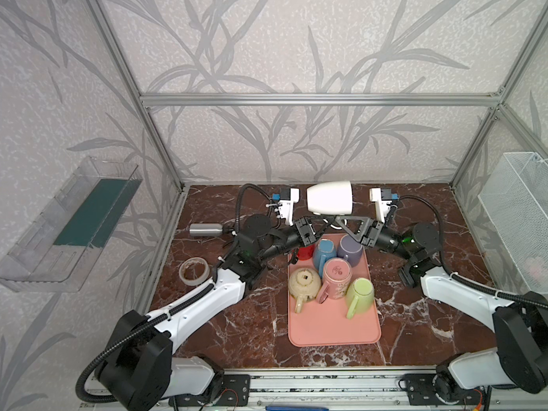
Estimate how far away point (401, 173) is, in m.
1.259
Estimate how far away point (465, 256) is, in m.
1.019
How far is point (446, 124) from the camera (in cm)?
107.6
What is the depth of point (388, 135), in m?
1.117
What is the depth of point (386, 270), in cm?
98.3
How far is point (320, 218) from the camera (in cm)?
68.2
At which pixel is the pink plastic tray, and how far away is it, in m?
(361, 270), 0.982 m
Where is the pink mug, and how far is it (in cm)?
(337, 270), 85.6 cm
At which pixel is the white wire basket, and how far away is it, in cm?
(536, 238), 81.7 cm
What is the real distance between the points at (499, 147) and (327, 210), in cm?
74.5
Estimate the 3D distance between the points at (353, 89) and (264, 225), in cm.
62.5
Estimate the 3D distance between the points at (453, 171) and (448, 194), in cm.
11.2
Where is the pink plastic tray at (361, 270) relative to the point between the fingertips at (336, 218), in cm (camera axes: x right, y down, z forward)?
11.7, 18.6, 27.6
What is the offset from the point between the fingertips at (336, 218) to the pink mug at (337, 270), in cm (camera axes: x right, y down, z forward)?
2.0, 15.7, 15.0
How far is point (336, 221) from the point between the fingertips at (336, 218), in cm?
1.1
